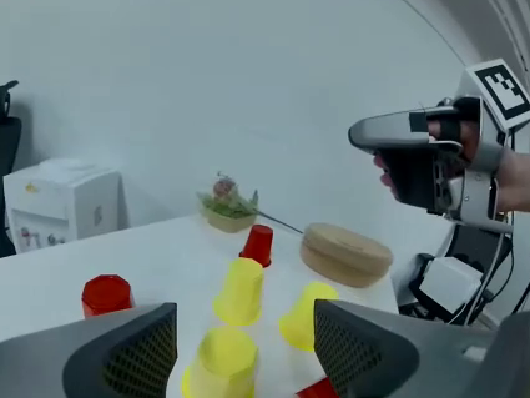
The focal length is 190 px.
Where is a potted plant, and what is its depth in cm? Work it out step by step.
Position in the image: (226, 208)
Edge pixels: (204, 193), (255, 218)
Apparent size = sqrt((255 - 204)^2 + (218 - 193)^2) = 57 px
True size: about 17.0 cm
Distance from the camera = focal length * true size / apparent size = 190 * 17.0 / 57 = 56.7 cm
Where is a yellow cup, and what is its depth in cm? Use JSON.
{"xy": [297, 331], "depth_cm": 22.1}
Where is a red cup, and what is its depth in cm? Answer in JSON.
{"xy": [258, 242], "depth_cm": 38.2}
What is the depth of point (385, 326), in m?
0.048
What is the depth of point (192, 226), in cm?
51.8
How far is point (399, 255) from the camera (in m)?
1.095
